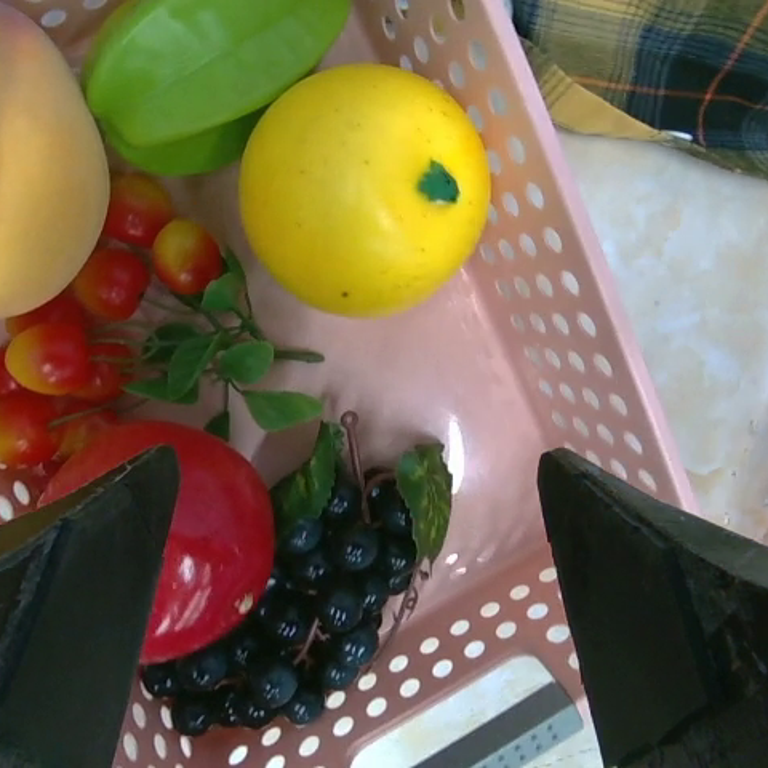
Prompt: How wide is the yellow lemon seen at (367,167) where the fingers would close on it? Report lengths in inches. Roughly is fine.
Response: About 3 inches.

